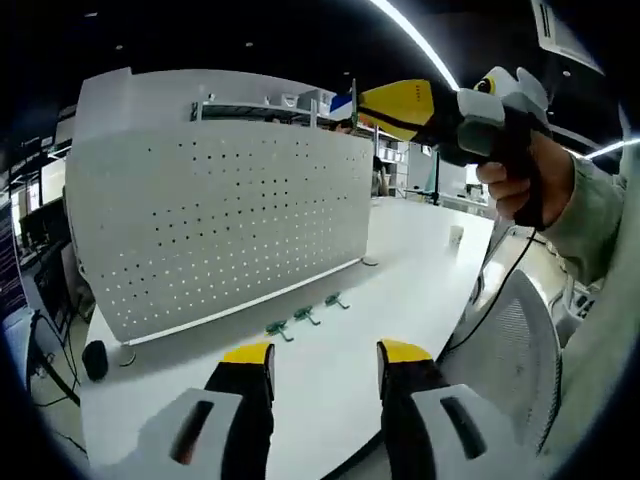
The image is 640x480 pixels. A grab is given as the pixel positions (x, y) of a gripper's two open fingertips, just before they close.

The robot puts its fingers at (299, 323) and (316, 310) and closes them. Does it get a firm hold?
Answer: No

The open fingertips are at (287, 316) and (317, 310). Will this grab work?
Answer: Yes

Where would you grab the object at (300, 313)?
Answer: [[291, 317], [315, 311]]

